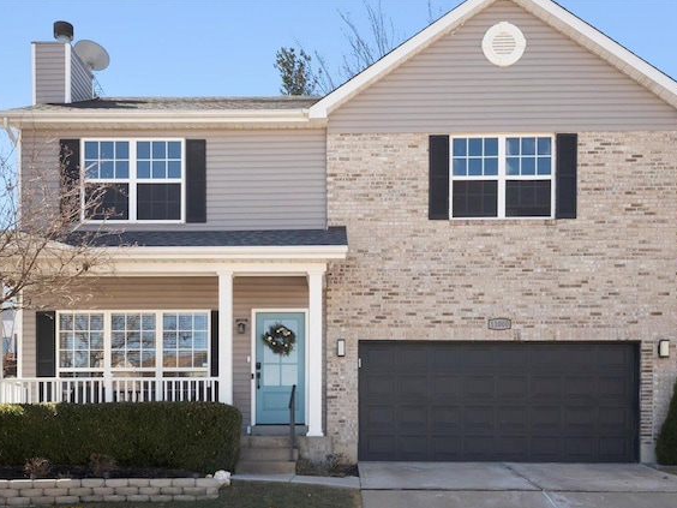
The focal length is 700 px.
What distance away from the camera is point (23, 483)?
929 centimetres

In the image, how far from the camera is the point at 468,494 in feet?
31.6

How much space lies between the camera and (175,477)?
9.61m

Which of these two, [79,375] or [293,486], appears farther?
[79,375]

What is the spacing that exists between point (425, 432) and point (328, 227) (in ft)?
12.7

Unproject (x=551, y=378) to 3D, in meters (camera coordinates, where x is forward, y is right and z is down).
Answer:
(11.88, 3.63, 2.13)

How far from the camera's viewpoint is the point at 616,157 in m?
11.8

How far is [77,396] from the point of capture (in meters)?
11.0

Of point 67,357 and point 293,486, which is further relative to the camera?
point 67,357

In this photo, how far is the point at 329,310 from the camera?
11.8m

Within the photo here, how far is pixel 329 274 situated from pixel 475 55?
4506 mm

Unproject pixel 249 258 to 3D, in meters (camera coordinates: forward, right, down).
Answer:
(10.84, -1.40, 0.08)

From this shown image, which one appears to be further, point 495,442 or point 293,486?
point 495,442

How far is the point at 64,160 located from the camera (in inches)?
475

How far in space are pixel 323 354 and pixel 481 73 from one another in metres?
5.52

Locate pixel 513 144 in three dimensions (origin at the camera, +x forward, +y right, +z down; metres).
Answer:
(11.94, 2.99, -1.87)

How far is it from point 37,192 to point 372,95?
5.82 meters

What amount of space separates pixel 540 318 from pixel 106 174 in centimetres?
791

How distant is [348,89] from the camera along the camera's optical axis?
11.8m

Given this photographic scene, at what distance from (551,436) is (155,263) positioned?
7190 millimetres

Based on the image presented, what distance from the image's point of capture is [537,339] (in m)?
11.8
